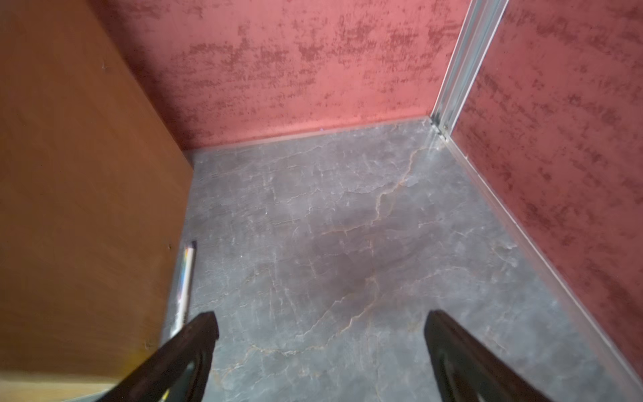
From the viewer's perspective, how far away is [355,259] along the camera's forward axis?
26.4 centimetres

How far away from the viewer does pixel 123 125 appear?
0.232m

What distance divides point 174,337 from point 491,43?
1.551 ft

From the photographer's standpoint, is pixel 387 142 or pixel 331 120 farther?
pixel 331 120

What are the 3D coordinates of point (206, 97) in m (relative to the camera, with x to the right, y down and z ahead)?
(-0.181, -0.151, 0.366)

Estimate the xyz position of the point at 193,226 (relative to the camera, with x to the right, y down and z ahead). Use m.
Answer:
(-0.168, 0.037, 0.304)

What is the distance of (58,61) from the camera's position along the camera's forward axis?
173 millimetres

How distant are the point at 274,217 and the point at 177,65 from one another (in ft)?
0.824

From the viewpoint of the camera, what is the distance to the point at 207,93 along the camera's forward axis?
36.2 cm

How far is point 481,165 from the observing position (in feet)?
1.263

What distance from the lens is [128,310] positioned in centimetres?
19.2

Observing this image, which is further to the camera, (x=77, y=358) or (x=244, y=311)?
(x=244, y=311)

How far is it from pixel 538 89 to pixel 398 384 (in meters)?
0.353

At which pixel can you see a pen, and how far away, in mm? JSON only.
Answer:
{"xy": [186, 277], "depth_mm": 253}

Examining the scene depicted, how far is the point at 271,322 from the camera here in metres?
0.229

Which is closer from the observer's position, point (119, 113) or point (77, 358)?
point (77, 358)

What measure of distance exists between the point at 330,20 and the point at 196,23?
0.179 m

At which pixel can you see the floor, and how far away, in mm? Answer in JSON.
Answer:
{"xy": [348, 227], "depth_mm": 289}

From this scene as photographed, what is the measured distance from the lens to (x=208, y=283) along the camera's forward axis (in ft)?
0.842
